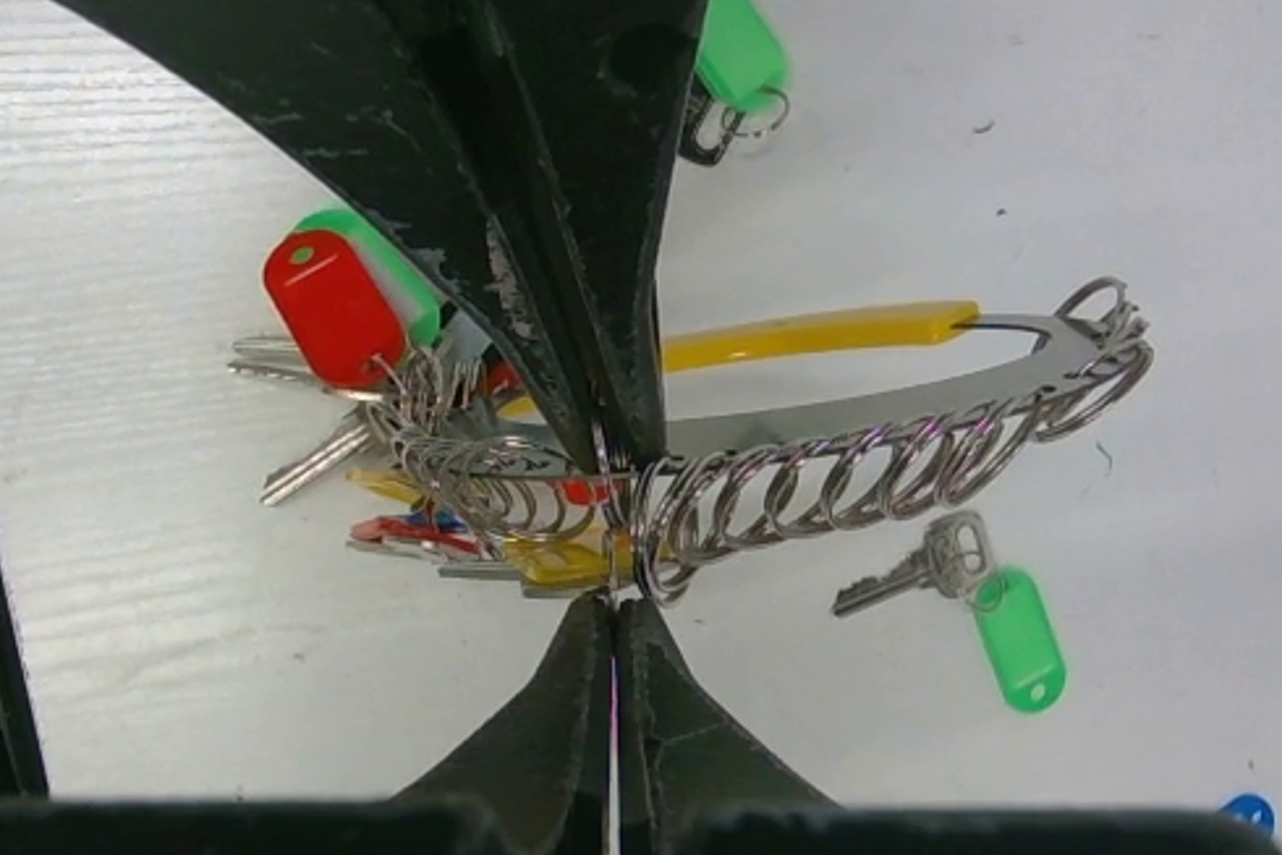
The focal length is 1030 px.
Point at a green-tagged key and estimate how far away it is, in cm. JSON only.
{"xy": [985, 618], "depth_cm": 30.6}
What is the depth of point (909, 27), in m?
0.276
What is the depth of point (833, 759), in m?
0.304
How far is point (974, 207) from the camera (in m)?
0.289
